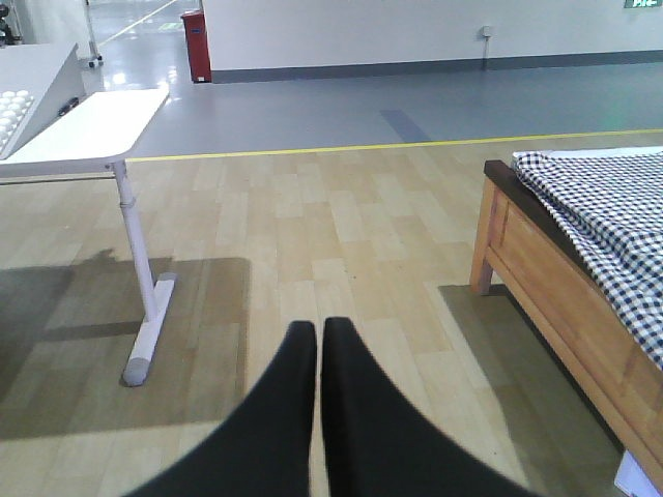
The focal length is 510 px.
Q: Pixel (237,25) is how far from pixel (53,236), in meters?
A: around 2.80 m
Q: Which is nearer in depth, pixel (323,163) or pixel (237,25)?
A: pixel (323,163)
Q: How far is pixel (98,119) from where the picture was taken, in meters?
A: around 1.26 m
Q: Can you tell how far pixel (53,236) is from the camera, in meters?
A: around 2.12 m
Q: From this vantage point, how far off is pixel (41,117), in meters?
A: around 1.22 m
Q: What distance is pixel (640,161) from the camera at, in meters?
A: around 1.31 m
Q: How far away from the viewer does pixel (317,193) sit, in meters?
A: around 2.44 m
